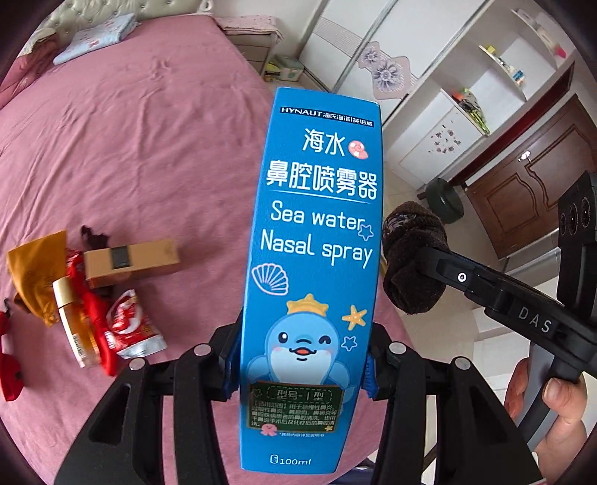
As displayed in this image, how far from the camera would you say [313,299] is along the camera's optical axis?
7.3 cm

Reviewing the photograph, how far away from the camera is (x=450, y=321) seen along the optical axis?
120.3cm

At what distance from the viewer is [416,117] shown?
46.31 inches

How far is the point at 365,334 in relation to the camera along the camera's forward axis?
0.074 metres

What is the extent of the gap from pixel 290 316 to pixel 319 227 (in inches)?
1.21

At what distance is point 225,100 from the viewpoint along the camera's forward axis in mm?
462

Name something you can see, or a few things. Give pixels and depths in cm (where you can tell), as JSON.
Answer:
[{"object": "tall blue nasal spray box", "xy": [317, 261], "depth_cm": 7.4}, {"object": "pink bed", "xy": [149, 149], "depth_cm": 33.9}, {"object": "mustard pouch", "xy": [33, 269]}, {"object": "tan box", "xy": [130, 259], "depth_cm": 22.0}, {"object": "gold-capped bottle", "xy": [73, 324]}, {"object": "red snack packet", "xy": [128, 328], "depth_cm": 20.2}]

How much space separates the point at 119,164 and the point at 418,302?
48.7 centimetres

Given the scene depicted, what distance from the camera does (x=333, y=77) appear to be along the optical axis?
1.393m

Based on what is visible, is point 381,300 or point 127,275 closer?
point 127,275

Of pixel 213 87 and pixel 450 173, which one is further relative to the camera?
pixel 450 173

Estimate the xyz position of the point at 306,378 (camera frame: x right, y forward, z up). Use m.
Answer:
(0.003, 0.072, -0.046)

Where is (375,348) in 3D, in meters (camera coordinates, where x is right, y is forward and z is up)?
(0.029, 0.078, -0.037)

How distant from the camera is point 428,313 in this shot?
1.149 meters

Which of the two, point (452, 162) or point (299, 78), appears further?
point (299, 78)

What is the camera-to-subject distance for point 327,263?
7.4 cm

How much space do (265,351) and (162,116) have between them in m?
0.536

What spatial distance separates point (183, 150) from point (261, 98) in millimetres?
289
